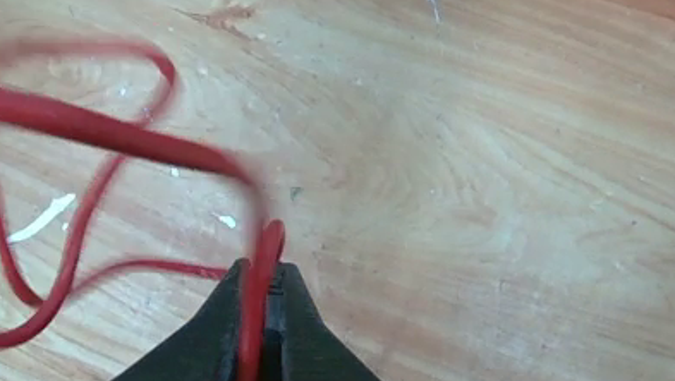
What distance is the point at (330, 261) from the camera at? about 250 mm
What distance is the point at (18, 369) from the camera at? about 262 mm
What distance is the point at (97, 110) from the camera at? about 262 mm
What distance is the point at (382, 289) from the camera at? about 248 mm
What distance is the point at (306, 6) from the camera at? about 254 mm
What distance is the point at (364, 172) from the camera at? about 250 mm
